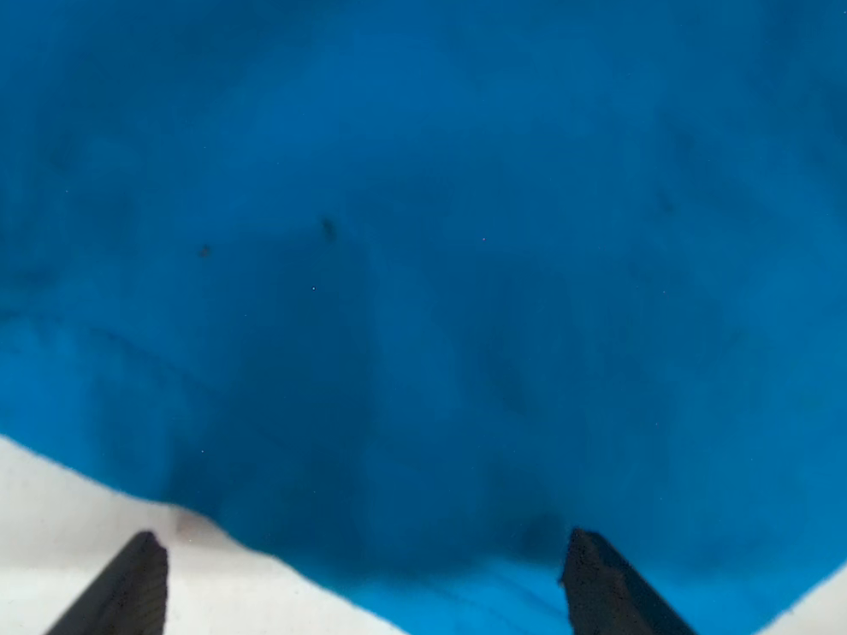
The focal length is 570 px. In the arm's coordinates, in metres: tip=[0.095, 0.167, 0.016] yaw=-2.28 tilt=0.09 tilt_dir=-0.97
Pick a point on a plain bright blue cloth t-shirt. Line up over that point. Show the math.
Plain bright blue cloth t-shirt: pixel (516, 132)
Spot straight below the gripper: (353, 522)
Offset right in the picture ≈ 0.022 m
Offset up in the picture ≈ 0.065 m
Picture right, in the arm's axes = (cos(yaw), sin(yaw)) = (cos(-2.28), sin(-2.28)) = (-0.651, -0.759)
Picture up, in the arm's axes = (-sin(yaw), cos(yaw)) = (0.759, -0.651)
Move = offset right * picture right + offset up * picture up = 0.022 * (-0.651, -0.759) + 0.065 * (0.759, -0.651) = (0.035, -0.059) m
Goal = tip + move = (0.095, 0.167) + (0.035, -0.059) = (0.130, 0.108) m
Distance to move = sqrt(0.035^2 + (-0.059)^2) = 0.069 m
Lined up before moving (within 0.02 m)? 0.069 >= 0.02, so no
